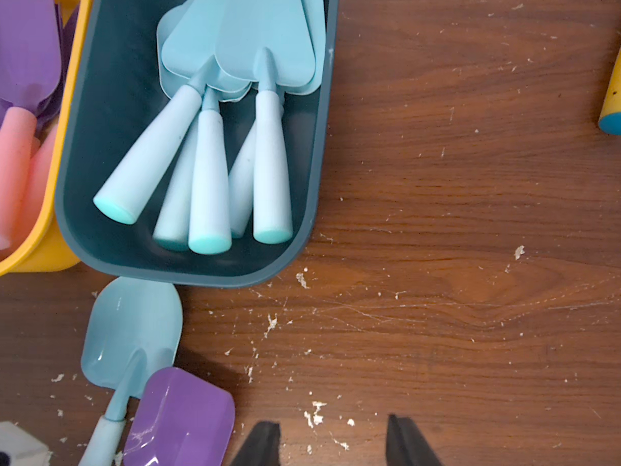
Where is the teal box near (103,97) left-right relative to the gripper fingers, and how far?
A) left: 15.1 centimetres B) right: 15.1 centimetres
A) left: 15.1 centimetres
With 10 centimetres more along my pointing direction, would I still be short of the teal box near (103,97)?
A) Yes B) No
A) Yes
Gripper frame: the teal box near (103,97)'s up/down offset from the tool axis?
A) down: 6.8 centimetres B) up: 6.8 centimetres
B) up: 6.8 centimetres
